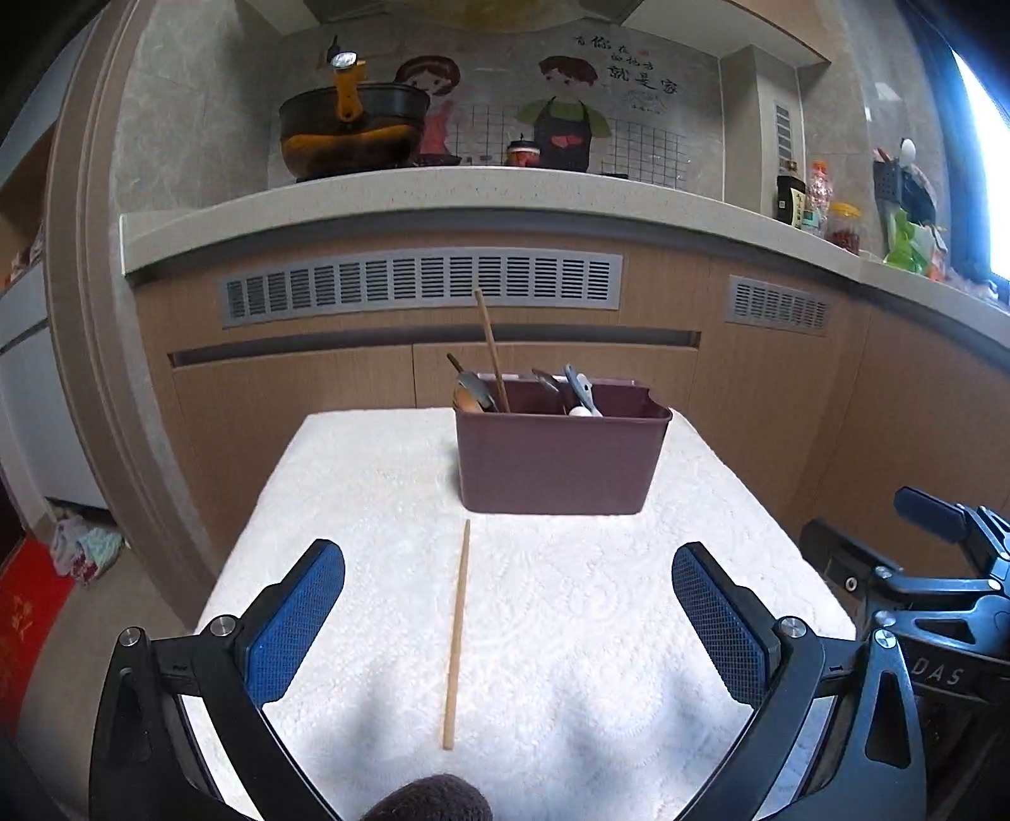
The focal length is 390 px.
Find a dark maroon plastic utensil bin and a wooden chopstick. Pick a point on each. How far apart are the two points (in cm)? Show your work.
Dark maroon plastic utensil bin: pixel (528, 460), depth ≈ 32.6 cm
Wooden chopstick: pixel (464, 554), depth ≈ 31.1 cm
Offset in the image plane ≈ 9.4 cm
Depth offset = 32.6 − 31.1 = 1.5 cm
Total distance = √(offset in the image plane² + depth offset²) = √(9.4² + 1.5²) = 9.5 cm
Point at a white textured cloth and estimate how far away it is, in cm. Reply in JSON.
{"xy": [598, 708], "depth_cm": 18.9}
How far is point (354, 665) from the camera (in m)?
0.208
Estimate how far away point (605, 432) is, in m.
0.311
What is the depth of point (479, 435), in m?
0.316
